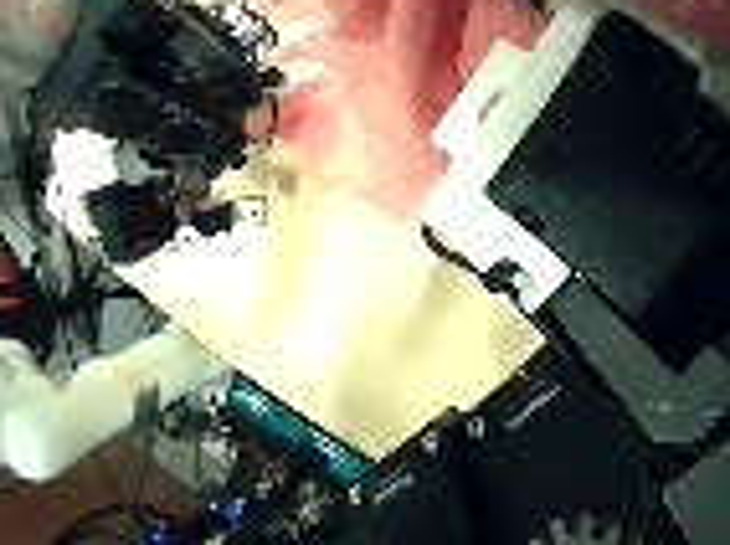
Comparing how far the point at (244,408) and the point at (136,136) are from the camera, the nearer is the point at (136,136).
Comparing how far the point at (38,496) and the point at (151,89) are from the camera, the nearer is the point at (151,89).
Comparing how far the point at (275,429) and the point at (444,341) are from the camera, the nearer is the point at (444,341).
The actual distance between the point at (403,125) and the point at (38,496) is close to 1.779 metres.
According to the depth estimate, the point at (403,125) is 0.318 metres from the camera.
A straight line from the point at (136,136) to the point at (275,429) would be 0.475 metres long.
